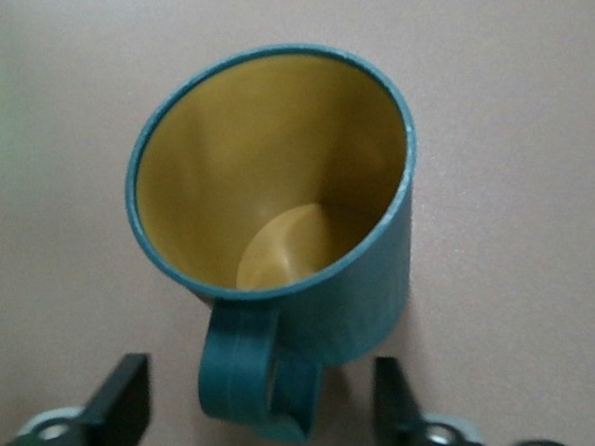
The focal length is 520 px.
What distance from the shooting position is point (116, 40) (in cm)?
32.7

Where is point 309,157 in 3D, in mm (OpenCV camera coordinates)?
(5, -26, 209)

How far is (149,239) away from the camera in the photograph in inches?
5.47

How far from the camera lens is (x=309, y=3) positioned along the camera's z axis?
310 millimetres

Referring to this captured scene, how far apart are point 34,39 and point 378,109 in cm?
28.9

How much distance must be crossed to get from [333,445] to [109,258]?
13.4 centimetres

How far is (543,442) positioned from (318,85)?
117 mm

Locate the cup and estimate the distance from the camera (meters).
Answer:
(270,200), 0.225 meters

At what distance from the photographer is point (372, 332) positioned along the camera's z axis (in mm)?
184

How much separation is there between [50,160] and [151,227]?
0.17 meters

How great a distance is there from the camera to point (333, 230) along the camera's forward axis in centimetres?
23.2

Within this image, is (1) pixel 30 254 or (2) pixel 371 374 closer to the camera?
(2) pixel 371 374

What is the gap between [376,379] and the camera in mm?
152

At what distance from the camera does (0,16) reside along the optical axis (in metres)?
0.36

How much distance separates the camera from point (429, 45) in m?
0.28

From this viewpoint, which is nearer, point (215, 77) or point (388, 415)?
point (388, 415)

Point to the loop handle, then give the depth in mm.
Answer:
(257, 382), 126 mm

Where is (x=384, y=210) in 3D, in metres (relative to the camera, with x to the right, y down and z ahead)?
(0.036, -0.005, 0.213)

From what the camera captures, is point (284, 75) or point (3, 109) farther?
point (3, 109)
